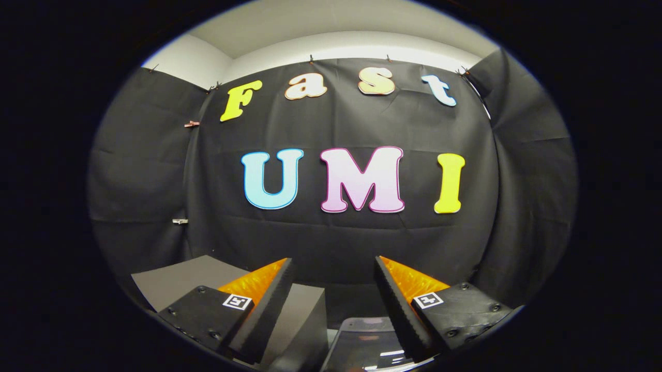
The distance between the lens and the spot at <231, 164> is 79 centimetres.
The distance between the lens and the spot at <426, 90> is 68 centimetres.
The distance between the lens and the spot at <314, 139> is 74 centimetres.
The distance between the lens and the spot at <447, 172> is 66 centimetres.
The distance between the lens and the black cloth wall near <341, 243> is 71 centimetres.
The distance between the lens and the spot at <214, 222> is 80 centimetres.
